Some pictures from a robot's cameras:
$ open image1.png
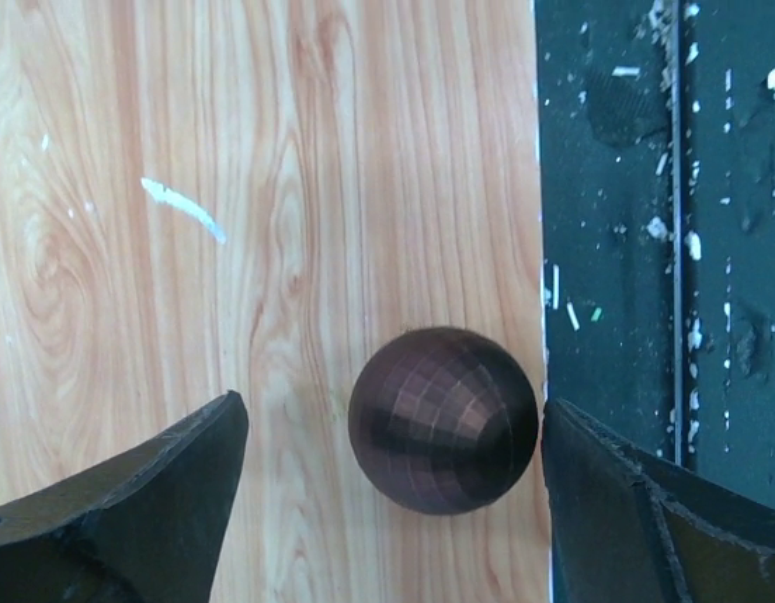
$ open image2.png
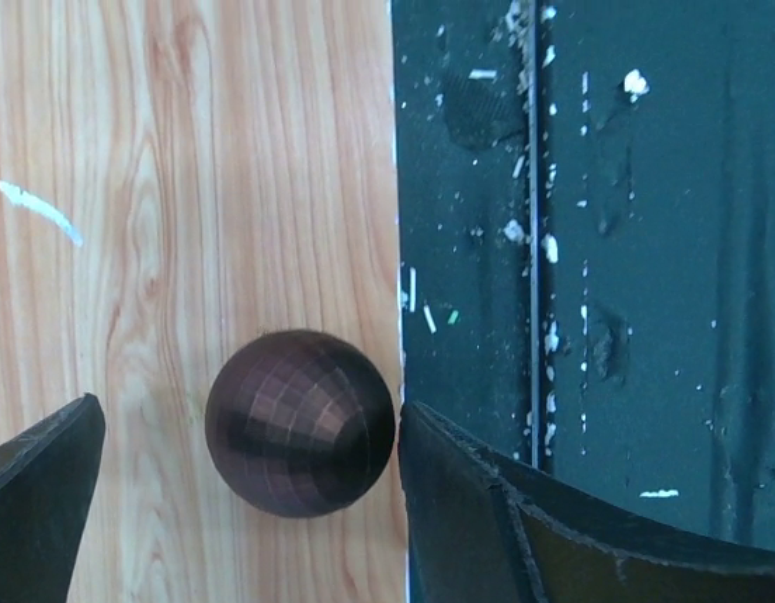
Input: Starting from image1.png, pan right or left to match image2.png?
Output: right
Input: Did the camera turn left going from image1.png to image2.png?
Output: no
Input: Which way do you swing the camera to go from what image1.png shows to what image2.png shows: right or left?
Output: right
